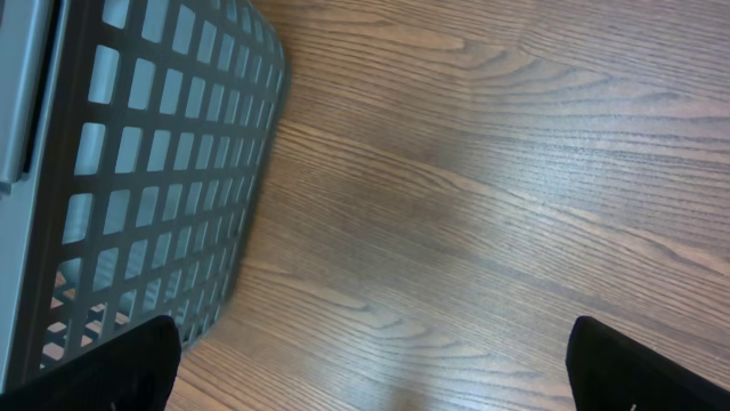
Report the distance the grey plastic lattice basket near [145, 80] lies ahead of the fingertips along the gripper's heading. Use millimetres. 133 mm
Along the gripper frame's vertical axis, how far is the grey plastic lattice basket from where the gripper points, in millimetres? up by 47 mm
In this wrist-cam shot, is the grey plastic lattice basket on the left or the right side of the fingers? left
